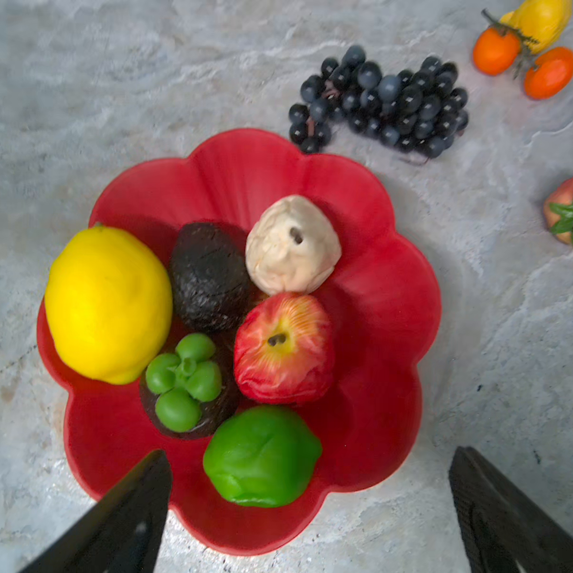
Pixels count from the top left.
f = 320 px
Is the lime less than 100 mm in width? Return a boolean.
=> True
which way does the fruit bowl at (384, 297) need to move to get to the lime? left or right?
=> Left
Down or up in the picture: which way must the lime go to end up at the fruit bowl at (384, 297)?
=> Up
